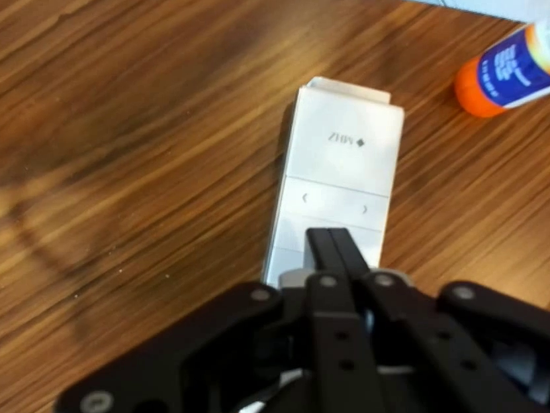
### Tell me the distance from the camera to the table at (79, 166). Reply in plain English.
It's about 18.8 centimetres away.

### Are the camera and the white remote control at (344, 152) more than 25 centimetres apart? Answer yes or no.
no

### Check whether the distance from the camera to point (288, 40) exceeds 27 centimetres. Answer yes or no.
no

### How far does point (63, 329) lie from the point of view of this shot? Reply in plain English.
Estimated at 18.3 centimetres.

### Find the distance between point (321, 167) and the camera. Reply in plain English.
Estimated at 19.3 centimetres.

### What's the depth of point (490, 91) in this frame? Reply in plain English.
20.1 centimetres.

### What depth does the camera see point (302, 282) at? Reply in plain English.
14.1 centimetres, roughly.

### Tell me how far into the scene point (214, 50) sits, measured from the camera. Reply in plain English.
Roughly 20.1 centimetres.

